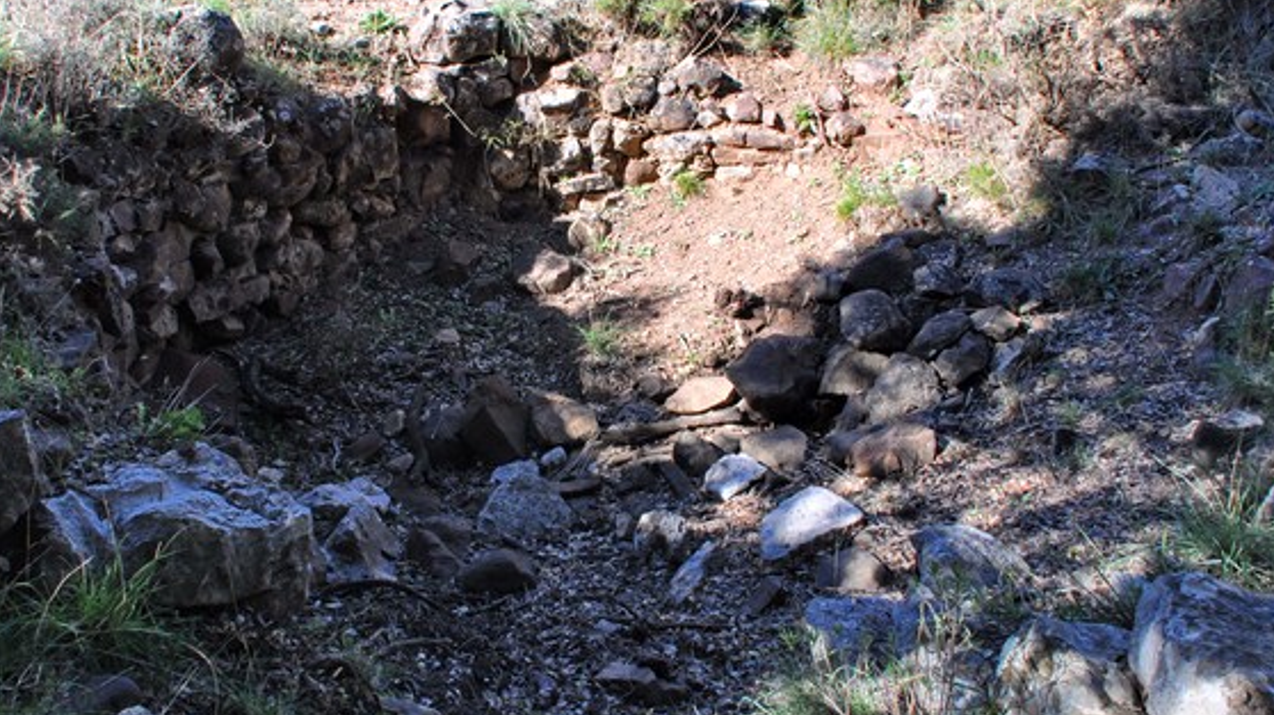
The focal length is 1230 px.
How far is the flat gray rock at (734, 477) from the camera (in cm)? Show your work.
Endpoints: (705, 495), (760, 462)
Physical span ~ 28.5 cm
Span in the image = sqrt((760 - 705)**2 + (495 - 462)**2) = 64 px
Distance = focal length * physical span / span in the image = 1230 * 28.5 / 64 = 547.7 cm
